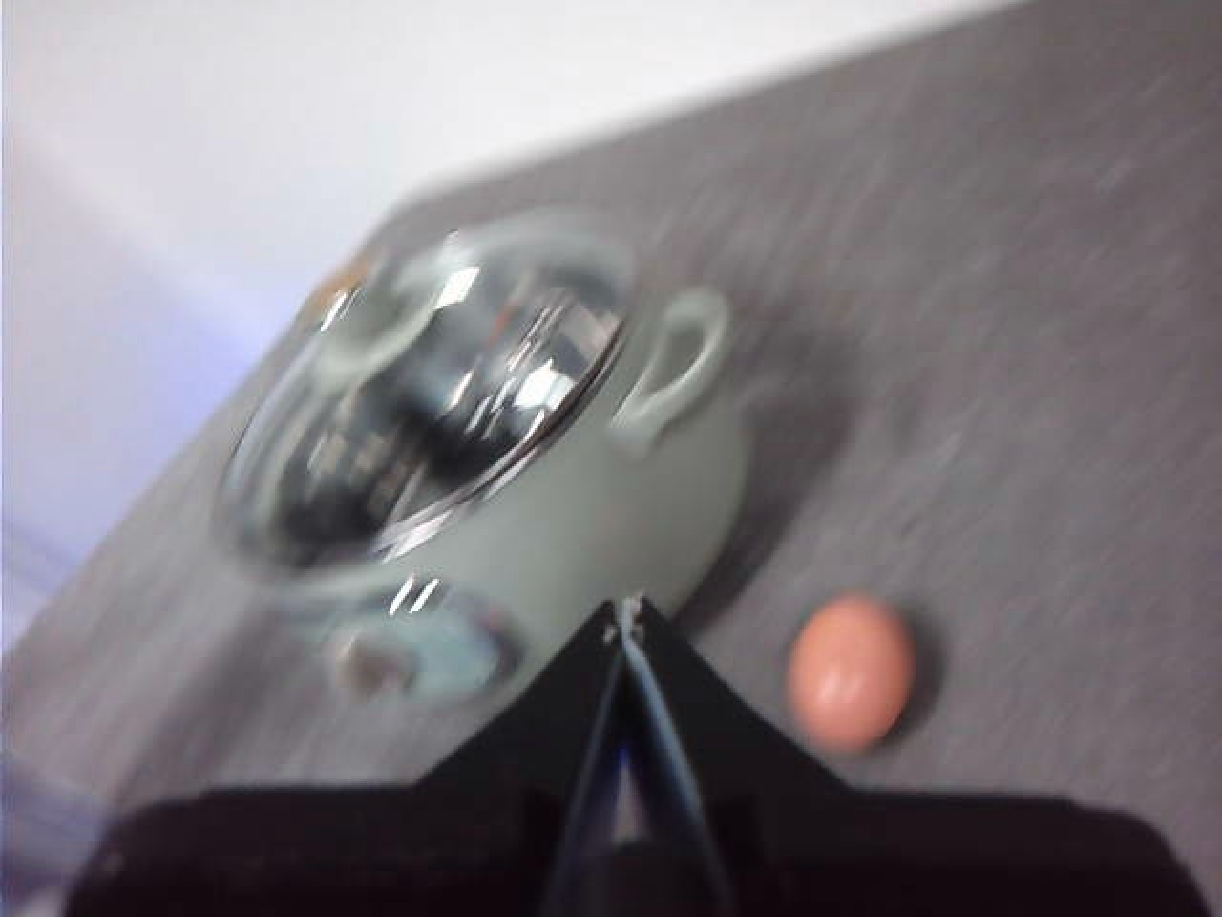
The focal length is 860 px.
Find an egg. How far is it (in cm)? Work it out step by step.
Pixel: (854, 669)
Opposite edges: (851, 595), (851, 755)
Apparent size = 755 − 595 = 160 px
Real size ≈ 5.9 cm
Depth = focal length × real size ÷ apparent size = 860 × 5.9 ÷ 160 = 31.7 cm
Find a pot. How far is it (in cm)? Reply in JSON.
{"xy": [575, 488], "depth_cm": 33.6}
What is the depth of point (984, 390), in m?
0.414
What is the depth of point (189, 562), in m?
0.714
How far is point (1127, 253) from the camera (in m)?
0.427
